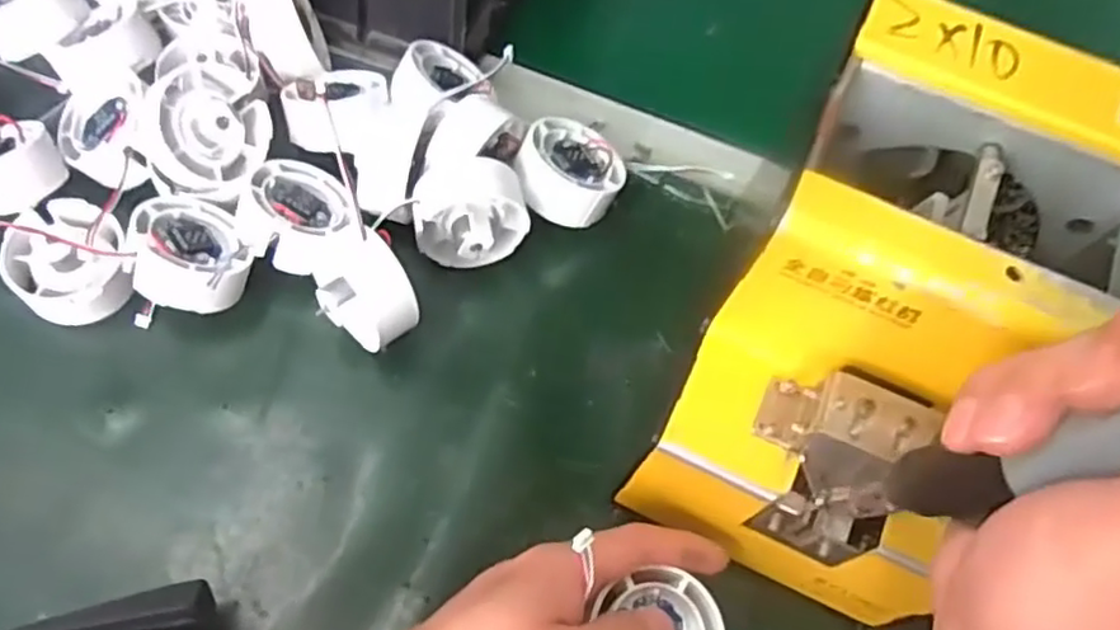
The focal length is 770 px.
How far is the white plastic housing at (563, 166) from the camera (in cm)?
39.5
